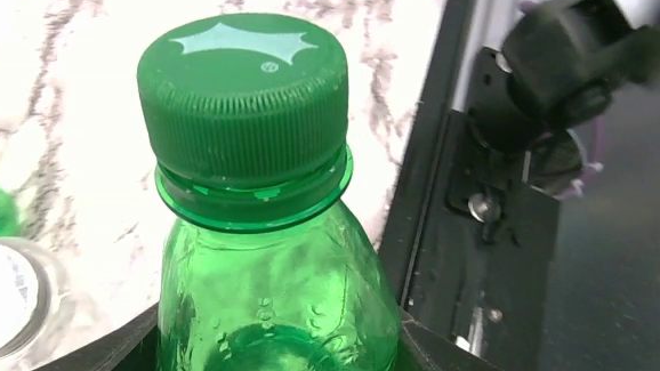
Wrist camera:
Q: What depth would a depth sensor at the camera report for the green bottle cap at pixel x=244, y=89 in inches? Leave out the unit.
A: 2.3
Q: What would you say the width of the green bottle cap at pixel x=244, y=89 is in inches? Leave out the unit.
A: 1.2
